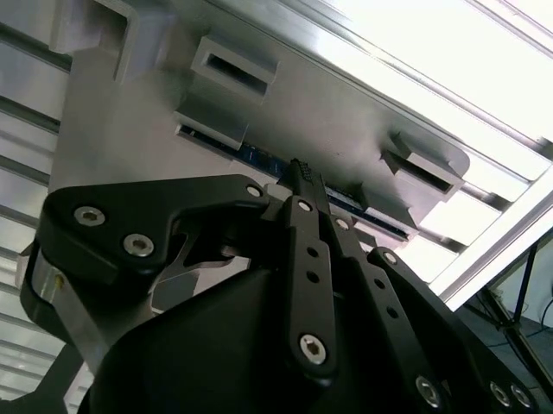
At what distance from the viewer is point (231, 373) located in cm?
6.2

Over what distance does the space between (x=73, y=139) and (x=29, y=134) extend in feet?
0.100

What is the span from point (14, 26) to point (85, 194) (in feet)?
0.491

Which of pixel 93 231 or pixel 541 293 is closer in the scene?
pixel 93 231

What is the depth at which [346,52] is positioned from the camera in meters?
0.170

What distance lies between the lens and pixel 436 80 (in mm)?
176

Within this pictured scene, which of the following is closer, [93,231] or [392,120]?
[93,231]

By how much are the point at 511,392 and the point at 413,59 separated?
0.488ft

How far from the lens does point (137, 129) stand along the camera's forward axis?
190 mm

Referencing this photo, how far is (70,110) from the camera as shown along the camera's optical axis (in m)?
0.187

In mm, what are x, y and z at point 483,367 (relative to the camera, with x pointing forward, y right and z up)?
(84, 52, -41)

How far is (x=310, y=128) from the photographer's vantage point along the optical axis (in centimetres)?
18.6

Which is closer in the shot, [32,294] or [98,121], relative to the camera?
[32,294]

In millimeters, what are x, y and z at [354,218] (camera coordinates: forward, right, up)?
(190, 44, -8)

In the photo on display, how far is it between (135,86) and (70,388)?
0.140 metres

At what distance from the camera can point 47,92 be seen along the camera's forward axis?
187 millimetres

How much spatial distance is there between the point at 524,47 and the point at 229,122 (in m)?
0.151

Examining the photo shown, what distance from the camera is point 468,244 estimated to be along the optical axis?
0.232 meters

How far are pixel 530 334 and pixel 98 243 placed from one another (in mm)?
1784

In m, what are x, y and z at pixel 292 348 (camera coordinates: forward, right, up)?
(0.063, 0.003, -0.027)

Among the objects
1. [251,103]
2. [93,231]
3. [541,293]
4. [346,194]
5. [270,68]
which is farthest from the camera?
[541,293]

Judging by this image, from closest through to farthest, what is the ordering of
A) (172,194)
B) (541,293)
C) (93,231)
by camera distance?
(93,231) < (172,194) < (541,293)

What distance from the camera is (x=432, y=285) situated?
25.3 centimetres
